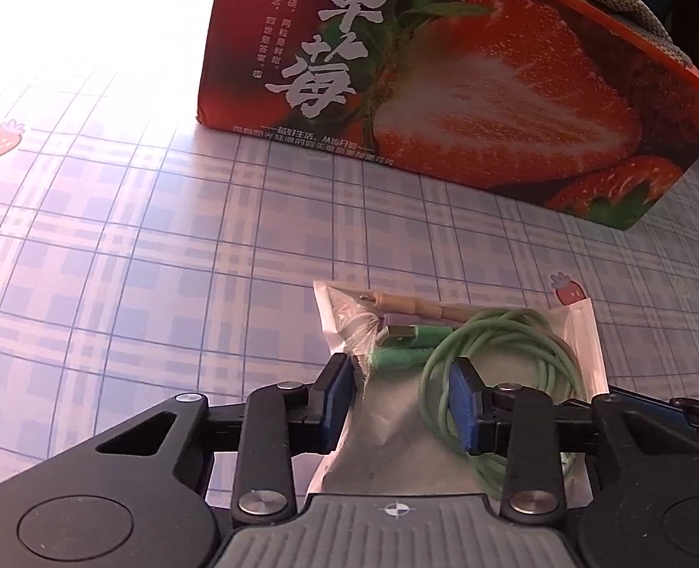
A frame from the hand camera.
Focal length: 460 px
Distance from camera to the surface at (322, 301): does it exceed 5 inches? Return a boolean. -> true
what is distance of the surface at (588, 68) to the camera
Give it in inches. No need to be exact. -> 7 inches
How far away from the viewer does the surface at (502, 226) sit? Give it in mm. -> 252 millimetres
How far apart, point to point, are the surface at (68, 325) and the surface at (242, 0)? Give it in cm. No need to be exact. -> 15 centimetres
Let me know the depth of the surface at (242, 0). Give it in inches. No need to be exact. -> 7 inches
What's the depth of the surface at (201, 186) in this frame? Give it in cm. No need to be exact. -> 21 centimetres
